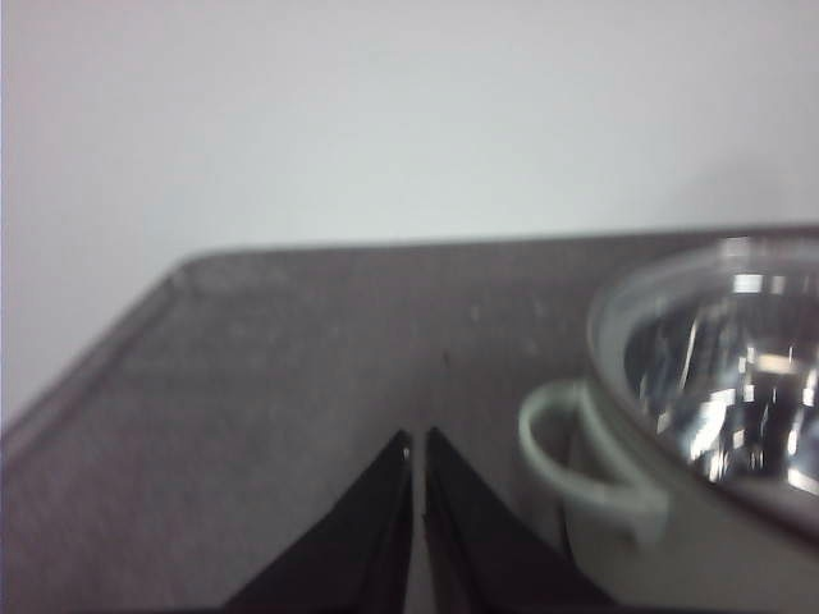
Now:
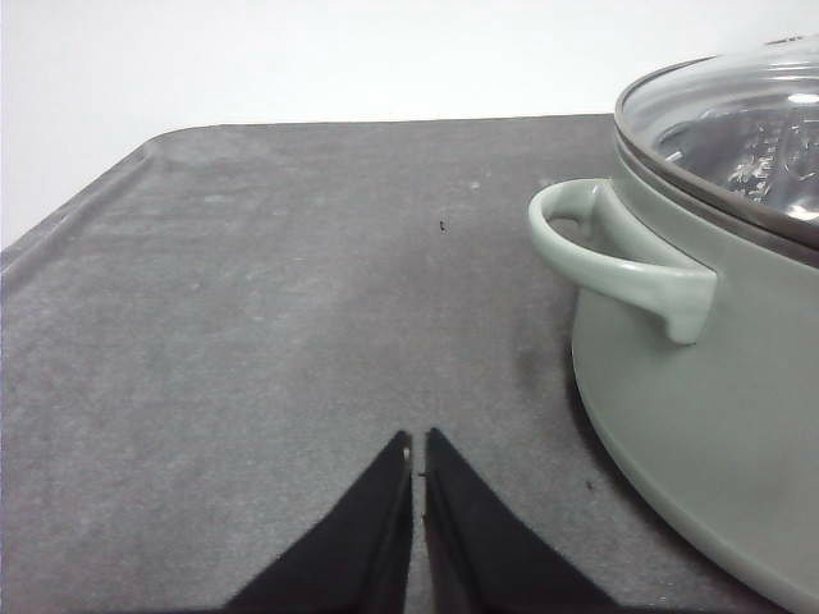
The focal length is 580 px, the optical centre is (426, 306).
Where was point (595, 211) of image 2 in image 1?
[575, 416]
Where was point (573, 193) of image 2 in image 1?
[557, 400]
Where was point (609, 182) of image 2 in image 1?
[586, 385]
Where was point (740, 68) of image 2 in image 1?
[696, 263]
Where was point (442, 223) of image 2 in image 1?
[446, 355]
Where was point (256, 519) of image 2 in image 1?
out of view
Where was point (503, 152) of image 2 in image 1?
[501, 278]
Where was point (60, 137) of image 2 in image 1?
[94, 260]
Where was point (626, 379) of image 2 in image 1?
[607, 557]
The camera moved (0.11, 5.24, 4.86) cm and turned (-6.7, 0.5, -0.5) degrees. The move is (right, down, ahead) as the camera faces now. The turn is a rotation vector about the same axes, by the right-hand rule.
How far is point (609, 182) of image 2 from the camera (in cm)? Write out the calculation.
Match in image 1: (586, 385)
Lens distortion: small
Corrected for the turn = (586, 385) rotated by (6.7, -0.5, 0.5) degrees = (579, 318)
Disparity in y = 318 - 182 = 136 px
Pixels from centre = 318 - 306 = 12 px
Depth = (focal length × move down - pixels from centre × move ahead) / disparity = (580 × 5.24 - 12 × 4.86) / 136 = (3039.2 - 58.32) / 136 = 2980.88 / 136 = 21.9 cm
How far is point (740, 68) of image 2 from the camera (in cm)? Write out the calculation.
Match in image 1: (696, 263)
Lens distortion: small
Corrected for the turn = (696, 263) rotated by (6.7, -0.5, 0.5) degrees = (695, 197)
Disparity in y = 197 - 68 = 129 px
Pixels from centre = 197 - 306 = -109 px
Depth = (focal length × move down - pixels from centre × move ahead) / disparity = (580 × 5.24 - (-109) × 4.86) / 129 = (3039.2 - (-529.74)) / 129 = 3568.94 / 129 = 27.7 cm
